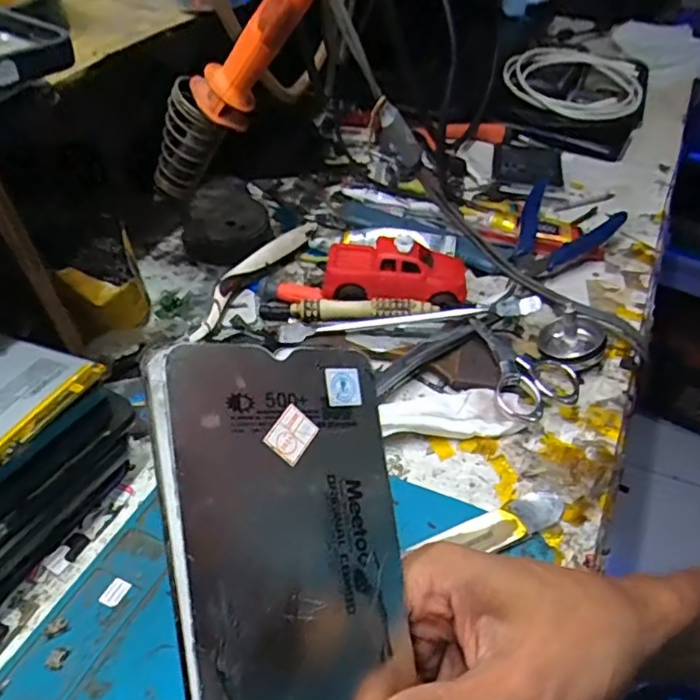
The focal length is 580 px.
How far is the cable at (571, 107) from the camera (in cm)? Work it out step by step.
Opposite edges: (503, 67), (643, 98)
Actual size ≈ 15.4 cm
Size in pixels = √((643 - 503)² + (98 - 67)²) = 143 px
Depth = focal length × actual size / size in pixels = 580 × 15.4 / 143 = 62.5 cm
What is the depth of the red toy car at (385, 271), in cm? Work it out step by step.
Opposite edges: (325, 265), (466, 273)
Actual size ≈ 9.4 cm
Size in pixels = √((466 - 325)² + (273 - 265)²) = 141 px
Depth = focal length × actual size / size in pixels = 580 × 9.4 / 141 = 38.7 cm
